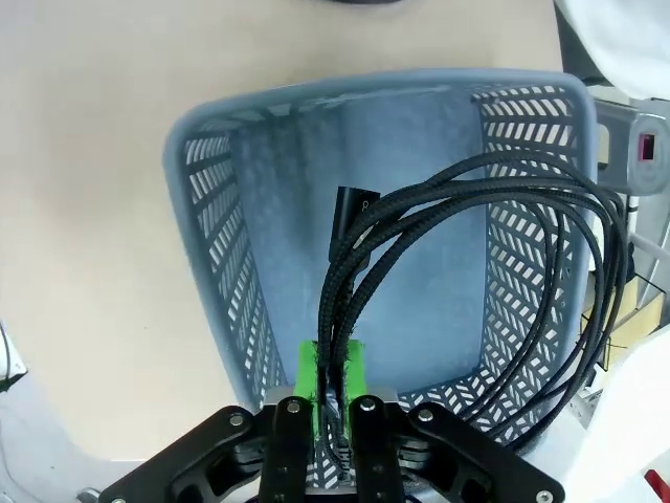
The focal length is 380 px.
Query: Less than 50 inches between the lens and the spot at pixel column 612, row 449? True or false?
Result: True
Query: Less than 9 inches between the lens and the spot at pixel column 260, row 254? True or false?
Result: False
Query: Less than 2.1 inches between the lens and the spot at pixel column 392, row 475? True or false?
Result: False
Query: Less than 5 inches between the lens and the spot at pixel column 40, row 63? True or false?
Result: False
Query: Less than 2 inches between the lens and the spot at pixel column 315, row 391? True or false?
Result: False
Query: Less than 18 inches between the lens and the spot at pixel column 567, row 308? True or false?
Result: True
